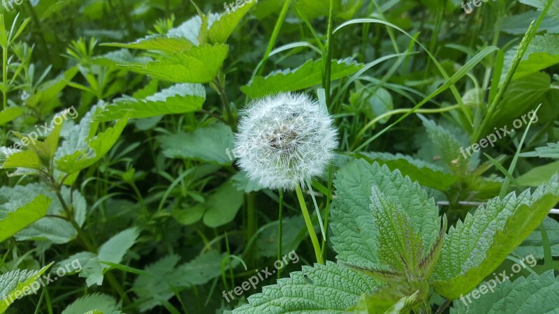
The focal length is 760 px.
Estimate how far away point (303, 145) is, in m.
0.337
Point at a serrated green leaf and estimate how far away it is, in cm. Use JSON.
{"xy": [299, 77], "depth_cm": 36.9}
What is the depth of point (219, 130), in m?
0.433
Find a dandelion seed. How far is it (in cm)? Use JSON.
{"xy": [285, 140], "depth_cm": 33.5}
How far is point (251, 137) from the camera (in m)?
0.345
